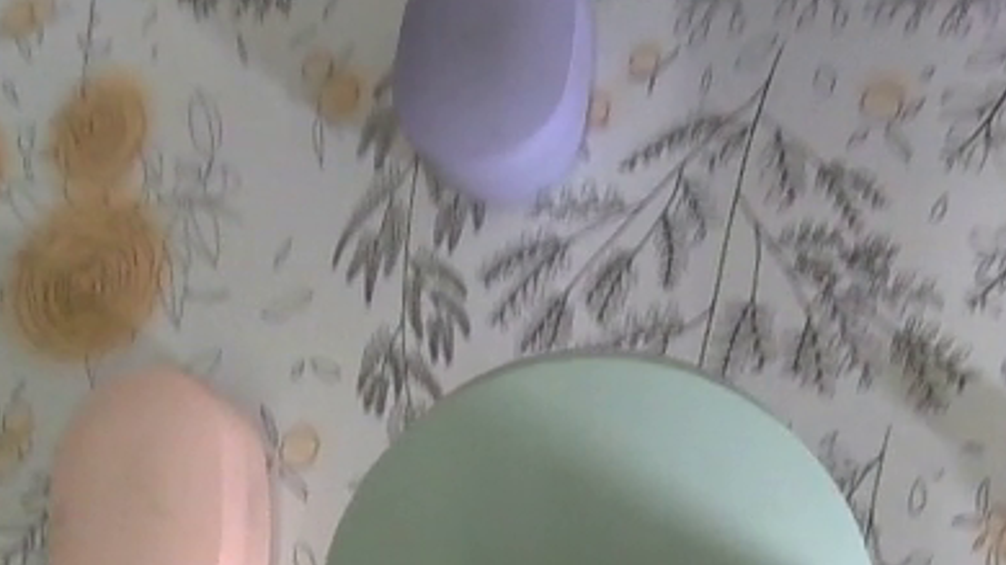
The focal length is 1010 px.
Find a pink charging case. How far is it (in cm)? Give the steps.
Position in the image: (158, 517)
Edge pixels: (50, 510), (269, 510)
Size in the image = 269 − 50 = 219 px
Real size ≈ 4.4 cm
Depth = focal length × real size ÷ size in the image = 1010 × 4.4 ÷ 219 = 20.3 cm
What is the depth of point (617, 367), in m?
0.07
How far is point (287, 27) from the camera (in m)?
0.26
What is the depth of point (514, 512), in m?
0.07
